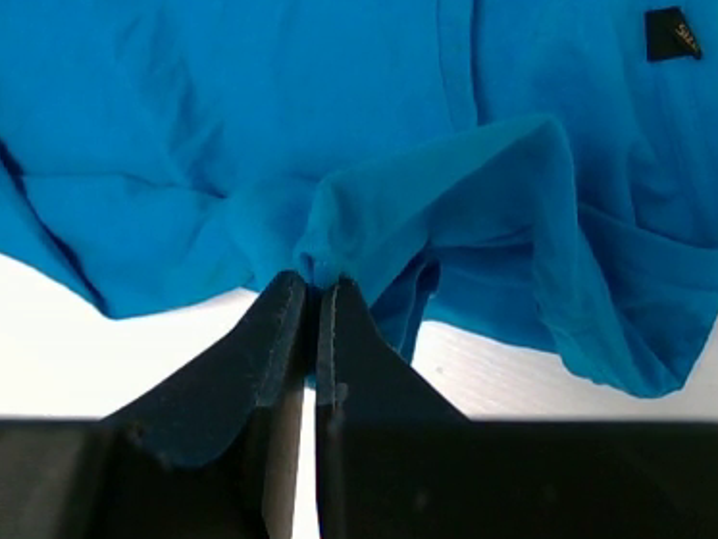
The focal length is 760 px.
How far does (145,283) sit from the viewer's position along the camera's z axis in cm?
37.1

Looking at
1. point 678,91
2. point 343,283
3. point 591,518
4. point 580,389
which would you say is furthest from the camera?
point 580,389

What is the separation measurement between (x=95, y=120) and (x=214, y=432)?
1.045 ft

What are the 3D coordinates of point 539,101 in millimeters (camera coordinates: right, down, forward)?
(65, -60, 266)

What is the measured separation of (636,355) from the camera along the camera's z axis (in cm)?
27.3

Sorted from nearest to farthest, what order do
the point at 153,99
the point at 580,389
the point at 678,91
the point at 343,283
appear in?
the point at 343,283 → the point at 678,91 → the point at 580,389 → the point at 153,99

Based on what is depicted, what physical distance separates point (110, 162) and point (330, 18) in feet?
0.454

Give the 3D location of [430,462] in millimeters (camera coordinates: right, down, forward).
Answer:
(3, 9, 35)

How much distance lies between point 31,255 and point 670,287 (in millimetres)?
311

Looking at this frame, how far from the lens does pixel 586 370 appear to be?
28.9 cm

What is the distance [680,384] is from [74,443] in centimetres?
27.6

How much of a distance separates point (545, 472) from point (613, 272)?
251mm

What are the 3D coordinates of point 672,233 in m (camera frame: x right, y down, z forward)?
(0.110, -0.013, 0.266)

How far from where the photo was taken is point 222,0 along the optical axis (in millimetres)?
309

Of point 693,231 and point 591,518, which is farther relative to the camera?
point 693,231

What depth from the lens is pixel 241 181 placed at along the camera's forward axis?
1.099ft

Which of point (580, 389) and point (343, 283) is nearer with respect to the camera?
point (343, 283)

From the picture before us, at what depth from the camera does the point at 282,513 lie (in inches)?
4.20

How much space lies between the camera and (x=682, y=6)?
0.239 meters

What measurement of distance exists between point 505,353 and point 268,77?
0.494 feet

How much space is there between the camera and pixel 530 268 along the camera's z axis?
282 mm

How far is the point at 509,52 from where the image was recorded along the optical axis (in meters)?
0.267

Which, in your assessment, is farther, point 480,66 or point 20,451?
point 480,66
